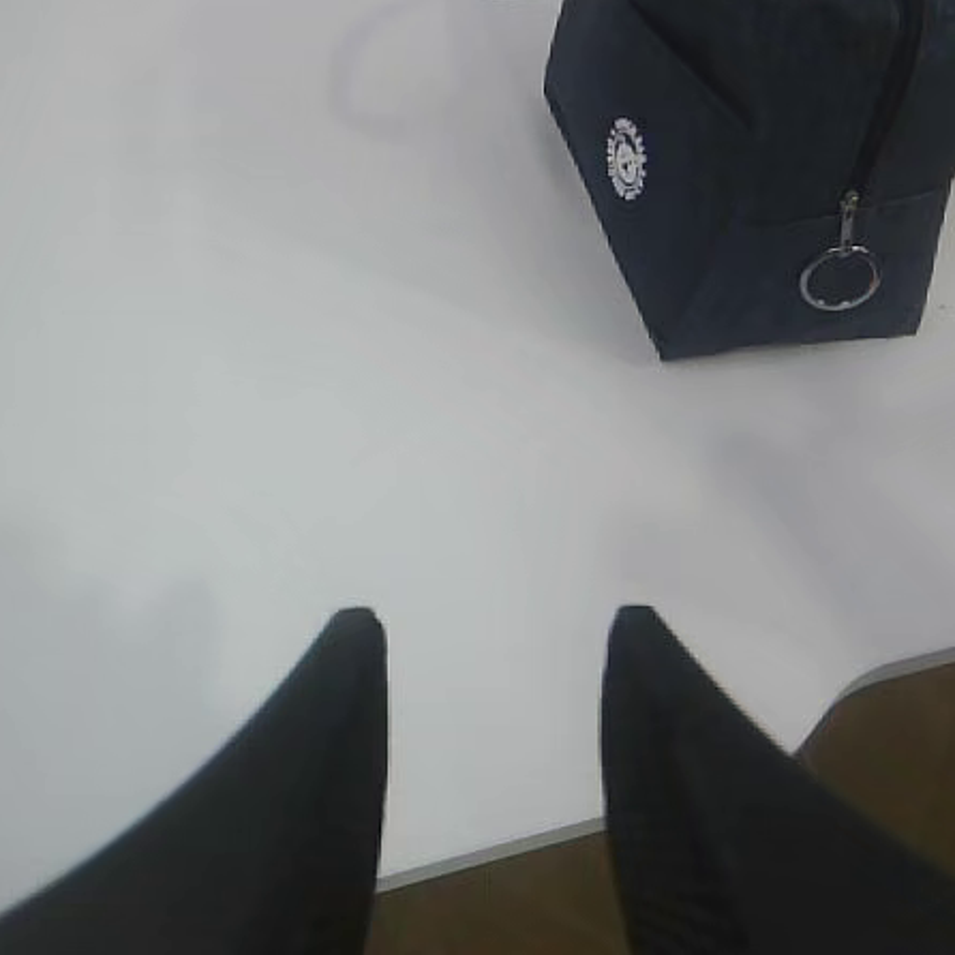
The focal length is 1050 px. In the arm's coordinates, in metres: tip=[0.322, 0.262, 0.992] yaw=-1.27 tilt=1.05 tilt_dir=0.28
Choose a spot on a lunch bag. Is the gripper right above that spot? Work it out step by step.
Lunch bag: pixel (754, 120)
Spot straight below the gripper: below the picture
Error right in the picture ~ 0.090 m
Error up in the picture ~ 0.241 m
Picture right, in the arm's axes = (cos(yaw), sin(yaw)) = (cos(-1.27), sin(-1.27)) = (0.296, -0.955)
Picture up, in the arm's axes = (-sin(yaw), cos(yaw)) = (0.955, 0.296)
Move = error right * picture right + error up * picture up = 0.090 * (0.296, -0.955) + 0.241 * (0.955, 0.296) = (0.257, -0.015) m
Goal = tip + move = (0.322, 0.262) + (0.257, -0.015) = (0.579, 0.247) m
Length of the move = sqrt(0.257**2 + (-0.015)**2) = 0.257 m
Lined up (within 0.02 m)? 0.257 >= 0.02, so no
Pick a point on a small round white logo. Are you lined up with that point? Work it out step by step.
Small round white logo: pixel (624, 161)
Spot straight below the gripper: below the picture
Error right in the picture ~ 0.057 m
Error up in the picture ~ 0.285 m
Picture right, in the arm's axes = (cos(yaw), sin(yaw)) = (cos(-1.27), sin(-1.27)) = (0.296, -0.955)
Picture up, in the arm's axes = (-sin(yaw), cos(yaw)) = (0.955, 0.296)
Move = error right * picture right + error up * picture up = 0.057 * (0.296, -0.955) + 0.285 * (0.955, 0.296) = (0.289, 0.030) m
Goal = tip + move = (0.322, 0.262) + (0.289, 0.030) = (0.611, 0.292) m
Length of the move = sqrt(0.289**2 + 0.030**2) = 0.291 m
Lined up (within 0.02 m)? 0.291 >= 0.02, so no
